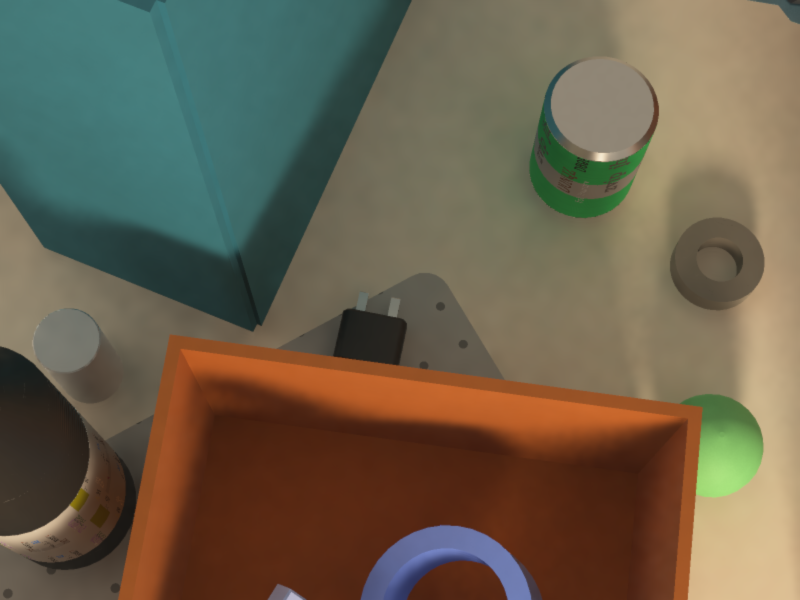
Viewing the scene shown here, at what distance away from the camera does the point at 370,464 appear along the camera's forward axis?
95.3 centimetres

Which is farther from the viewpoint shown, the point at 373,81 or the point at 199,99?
the point at 373,81

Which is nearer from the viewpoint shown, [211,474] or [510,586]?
[510,586]

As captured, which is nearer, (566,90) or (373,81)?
(566,90)

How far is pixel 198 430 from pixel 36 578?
0.150m

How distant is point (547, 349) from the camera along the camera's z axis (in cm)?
98.3

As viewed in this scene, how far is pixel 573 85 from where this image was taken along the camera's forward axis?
92.1 cm

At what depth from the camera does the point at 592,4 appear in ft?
3.485

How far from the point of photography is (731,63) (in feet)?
3.441

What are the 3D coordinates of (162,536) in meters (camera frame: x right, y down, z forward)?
(-0.137, 0.136, 0.826)

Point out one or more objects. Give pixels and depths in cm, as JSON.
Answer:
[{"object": "ball", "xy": [726, 445], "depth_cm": 89.6}, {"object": "cylinder", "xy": [78, 355], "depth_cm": 89.4}]

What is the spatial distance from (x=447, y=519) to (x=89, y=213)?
0.304 metres

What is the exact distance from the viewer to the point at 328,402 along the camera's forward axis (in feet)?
2.884

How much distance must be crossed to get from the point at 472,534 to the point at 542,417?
8.0 cm

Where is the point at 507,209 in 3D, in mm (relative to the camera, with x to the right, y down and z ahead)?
(76, -64, 1013)

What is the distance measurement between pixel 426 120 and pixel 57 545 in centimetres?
40.0

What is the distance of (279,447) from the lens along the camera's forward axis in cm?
95.6

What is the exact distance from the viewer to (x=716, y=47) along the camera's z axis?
3.453ft
